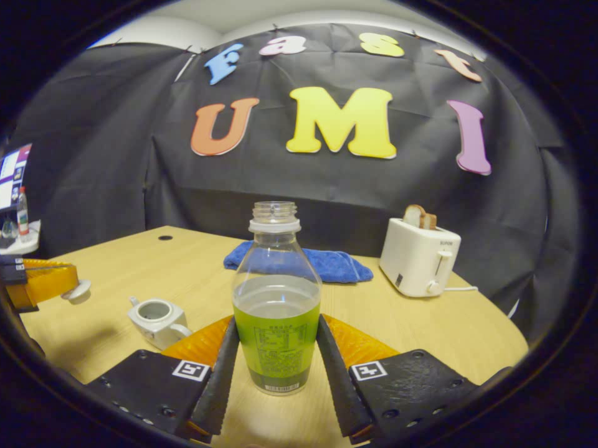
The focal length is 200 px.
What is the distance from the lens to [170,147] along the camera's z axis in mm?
766

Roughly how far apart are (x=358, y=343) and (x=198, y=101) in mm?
1131

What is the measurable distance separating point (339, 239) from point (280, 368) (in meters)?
0.54

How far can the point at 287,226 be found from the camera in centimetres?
11.3

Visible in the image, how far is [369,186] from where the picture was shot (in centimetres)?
56.3

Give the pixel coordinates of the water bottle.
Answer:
(276, 292)

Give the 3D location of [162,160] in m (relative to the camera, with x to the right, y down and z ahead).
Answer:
(-0.678, -0.373, 0.787)

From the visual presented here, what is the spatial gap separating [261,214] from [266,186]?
56.2cm

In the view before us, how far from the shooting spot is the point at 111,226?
0.66 m

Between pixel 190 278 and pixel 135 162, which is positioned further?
pixel 135 162

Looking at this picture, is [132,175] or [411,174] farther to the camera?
[132,175]

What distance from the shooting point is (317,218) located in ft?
2.05

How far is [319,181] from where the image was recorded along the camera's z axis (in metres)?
0.60

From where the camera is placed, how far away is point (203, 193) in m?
0.72

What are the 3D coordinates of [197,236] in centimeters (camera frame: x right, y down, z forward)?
(-38.3, 5.1, 68.0)

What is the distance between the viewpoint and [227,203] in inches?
27.55

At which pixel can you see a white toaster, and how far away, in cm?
(421,255), 34.0 cm

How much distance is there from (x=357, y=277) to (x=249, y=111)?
756mm

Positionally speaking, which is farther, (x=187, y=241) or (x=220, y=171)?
(x=220, y=171)

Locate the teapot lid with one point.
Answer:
[79,290]
